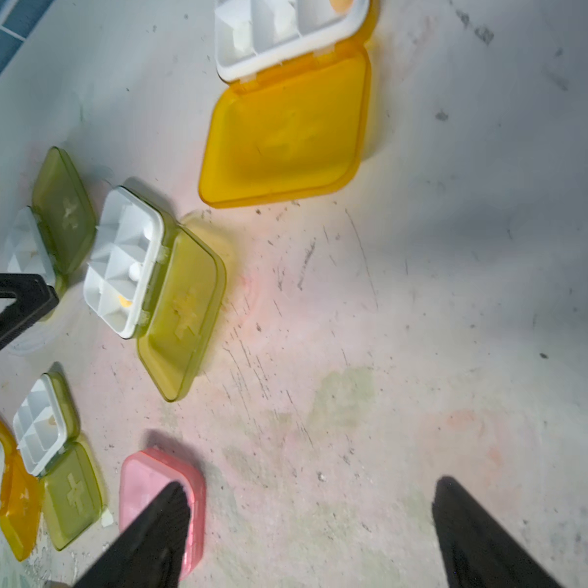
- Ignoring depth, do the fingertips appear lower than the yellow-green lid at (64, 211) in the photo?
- Yes.
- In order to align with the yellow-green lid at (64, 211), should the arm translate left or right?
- Left.
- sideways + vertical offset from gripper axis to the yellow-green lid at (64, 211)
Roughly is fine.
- Left 0.22 m and up 0.02 m.
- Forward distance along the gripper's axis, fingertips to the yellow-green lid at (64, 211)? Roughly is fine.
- 0.25 m.
